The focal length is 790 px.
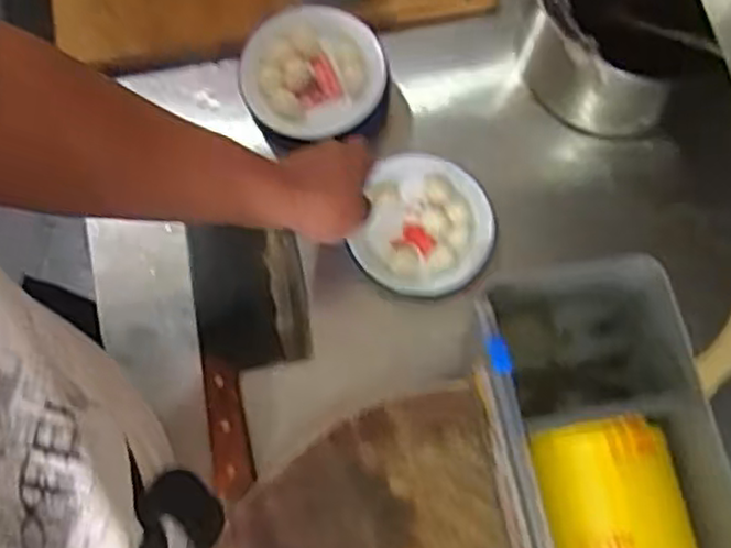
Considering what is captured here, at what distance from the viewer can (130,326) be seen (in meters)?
0.701

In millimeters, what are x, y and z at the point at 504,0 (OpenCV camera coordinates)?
(145, -288, 829)

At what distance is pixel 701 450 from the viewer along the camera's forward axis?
504mm

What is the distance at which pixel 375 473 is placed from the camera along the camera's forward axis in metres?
0.596

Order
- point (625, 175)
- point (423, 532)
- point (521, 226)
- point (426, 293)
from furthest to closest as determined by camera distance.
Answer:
point (521, 226) → point (625, 175) → point (426, 293) → point (423, 532)

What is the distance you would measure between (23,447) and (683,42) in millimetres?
689

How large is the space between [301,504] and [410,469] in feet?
0.280

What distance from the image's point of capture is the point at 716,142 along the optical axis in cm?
75.8

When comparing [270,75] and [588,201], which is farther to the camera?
[588,201]

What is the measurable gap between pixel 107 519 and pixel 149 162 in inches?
9.30

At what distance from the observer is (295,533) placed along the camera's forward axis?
1.903ft

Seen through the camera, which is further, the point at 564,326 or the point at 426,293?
the point at 426,293

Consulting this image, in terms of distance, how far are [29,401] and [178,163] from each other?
23.5 cm

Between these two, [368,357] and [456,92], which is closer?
[368,357]

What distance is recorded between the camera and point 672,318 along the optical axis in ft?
1.718

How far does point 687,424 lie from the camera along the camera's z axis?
1.663 feet

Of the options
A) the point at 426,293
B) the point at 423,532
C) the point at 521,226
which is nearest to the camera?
the point at 423,532

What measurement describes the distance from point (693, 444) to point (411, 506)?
0.663 feet

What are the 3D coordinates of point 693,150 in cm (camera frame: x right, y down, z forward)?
(31.6, -12.0, 77.8)

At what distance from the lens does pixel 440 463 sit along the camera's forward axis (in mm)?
601

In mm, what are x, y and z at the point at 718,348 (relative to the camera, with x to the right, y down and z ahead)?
(321, 67, 740)

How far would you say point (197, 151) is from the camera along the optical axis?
0.506 m

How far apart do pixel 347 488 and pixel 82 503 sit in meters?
0.295
